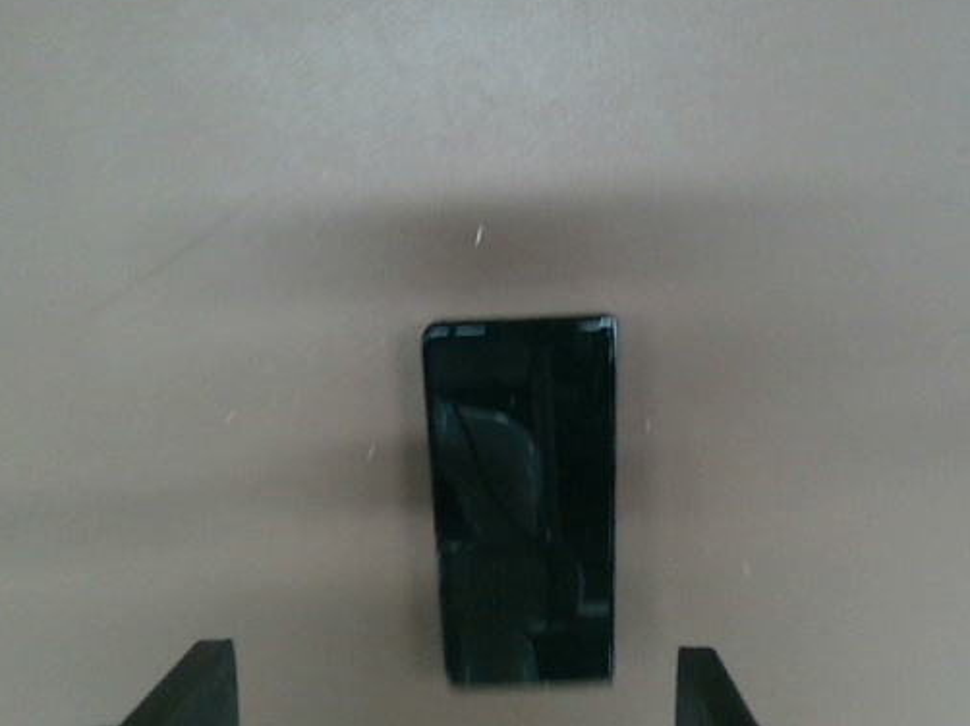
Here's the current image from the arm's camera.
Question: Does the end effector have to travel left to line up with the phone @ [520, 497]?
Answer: No

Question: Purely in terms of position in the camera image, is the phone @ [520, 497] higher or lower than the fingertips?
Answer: Higher

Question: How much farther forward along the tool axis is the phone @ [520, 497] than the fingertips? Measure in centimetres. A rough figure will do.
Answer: 12

